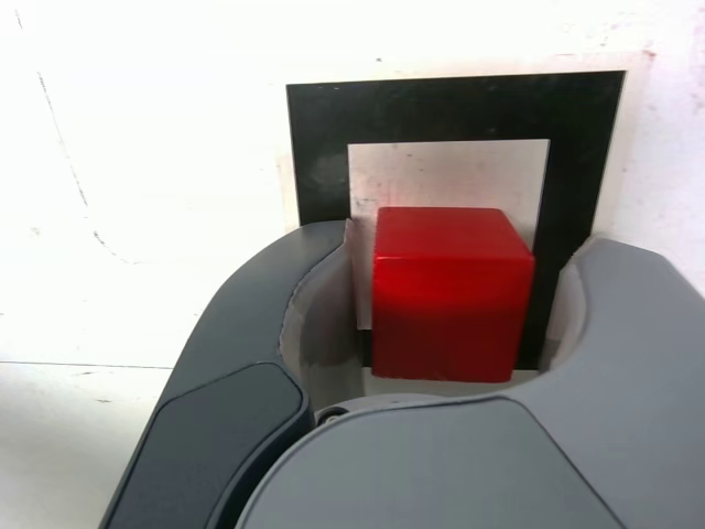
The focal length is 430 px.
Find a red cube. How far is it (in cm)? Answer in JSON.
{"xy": [454, 267], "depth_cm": 10.7}
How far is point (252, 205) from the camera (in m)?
0.147
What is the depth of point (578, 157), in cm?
13.0
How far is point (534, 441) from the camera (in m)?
0.056
